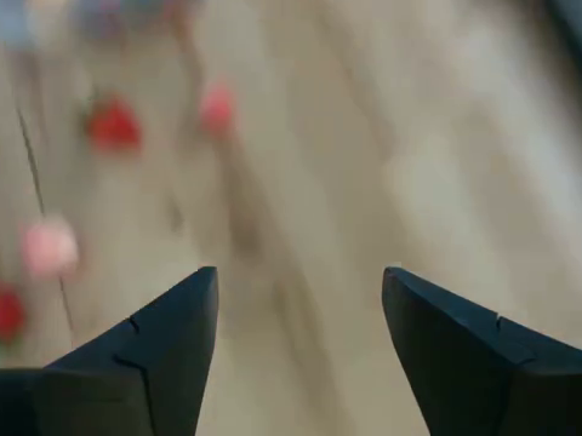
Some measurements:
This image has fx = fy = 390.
which one is more distant the spot at pixel 173,316 or the spot at pixel 83,45 the spot at pixel 83,45
which one is more distant the spot at pixel 212,212 or the spot at pixel 466,322 the spot at pixel 212,212
Can you tell if the spot at pixel 364,269 is more than 0.1m away from the camera? (Y/N) Y
Compute the norm of the vector from the spot at pixel 126,252 to the spot at pixel 83,45. about 0.156m
Using depth, how far is the spot at pixel 364,269 from the spot at pixel 466,322? about 0.177m
